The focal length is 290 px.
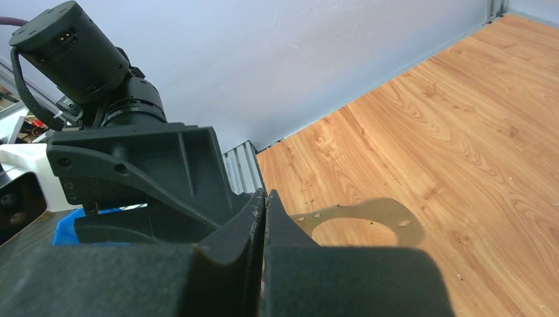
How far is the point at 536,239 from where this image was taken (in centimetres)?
40.4

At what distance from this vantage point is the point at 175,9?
0.579 m

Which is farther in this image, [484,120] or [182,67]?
[182,67]

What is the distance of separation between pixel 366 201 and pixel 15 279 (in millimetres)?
560

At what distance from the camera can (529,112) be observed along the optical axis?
52.1cm

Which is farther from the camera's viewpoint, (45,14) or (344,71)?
(344,71)

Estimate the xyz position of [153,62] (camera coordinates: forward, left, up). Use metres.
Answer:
(0.633, 0.275, 0.209)

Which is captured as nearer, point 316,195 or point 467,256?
point 467,256

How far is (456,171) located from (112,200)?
53.0 centimetres

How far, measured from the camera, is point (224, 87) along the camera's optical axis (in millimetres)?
709

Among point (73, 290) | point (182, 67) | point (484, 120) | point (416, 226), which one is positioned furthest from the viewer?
point (182, 67)

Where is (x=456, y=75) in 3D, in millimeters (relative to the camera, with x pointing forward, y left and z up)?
(646, -395, 185)

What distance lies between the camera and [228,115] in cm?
76.2

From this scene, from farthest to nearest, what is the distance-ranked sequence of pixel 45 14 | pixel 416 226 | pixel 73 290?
pixel 416 226
pixel 45 14
pixel 73 290

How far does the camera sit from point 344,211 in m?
0.561

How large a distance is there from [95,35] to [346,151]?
0.524m

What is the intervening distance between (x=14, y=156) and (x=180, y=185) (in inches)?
4.43

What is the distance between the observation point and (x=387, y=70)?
783 millimetres

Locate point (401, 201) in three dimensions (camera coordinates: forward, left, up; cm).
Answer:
(52.3, -21.9, -7.6)

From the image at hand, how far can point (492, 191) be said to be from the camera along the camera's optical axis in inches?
18.37

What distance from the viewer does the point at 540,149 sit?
0.474 m

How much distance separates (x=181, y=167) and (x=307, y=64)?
1.961 feet

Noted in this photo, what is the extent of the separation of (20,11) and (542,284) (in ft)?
3.028
